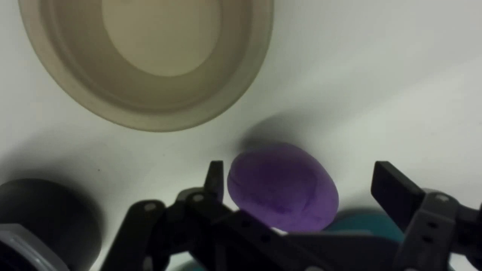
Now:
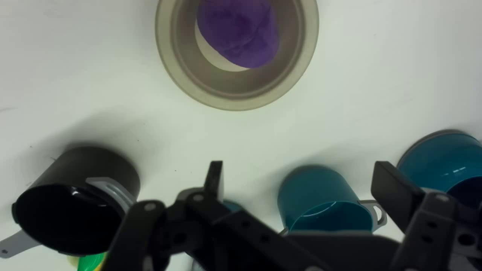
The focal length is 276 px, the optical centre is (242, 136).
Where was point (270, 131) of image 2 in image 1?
hidden
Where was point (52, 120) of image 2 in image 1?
out of view
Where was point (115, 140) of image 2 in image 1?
[68, 169]
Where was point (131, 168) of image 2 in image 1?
[89, 211]
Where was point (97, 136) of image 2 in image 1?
[44, 164]
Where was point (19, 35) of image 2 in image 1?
out of view
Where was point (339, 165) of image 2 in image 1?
hidden
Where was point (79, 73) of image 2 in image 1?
[10, 73]
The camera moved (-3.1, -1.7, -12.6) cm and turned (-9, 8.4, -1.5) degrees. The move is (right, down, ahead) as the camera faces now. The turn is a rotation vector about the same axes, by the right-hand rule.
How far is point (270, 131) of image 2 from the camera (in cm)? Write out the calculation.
In image 1: hidden, so can't triangulate
Depth by eye ≈ 36.7 cm
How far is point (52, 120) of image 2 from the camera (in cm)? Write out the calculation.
In image 1: out of view, so can't triangulate
Depth by eye ≈ 33.0 cm
